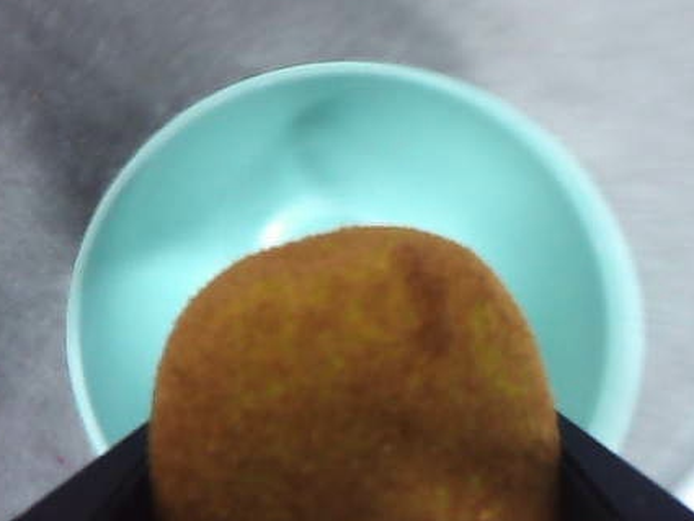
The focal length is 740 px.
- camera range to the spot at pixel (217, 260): 19.7 centimeters
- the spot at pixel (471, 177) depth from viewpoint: 17.6 centimeters
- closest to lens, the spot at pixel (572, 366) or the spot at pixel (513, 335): the spot at pixel (513, 335)
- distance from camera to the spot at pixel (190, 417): 8.9 centimeters
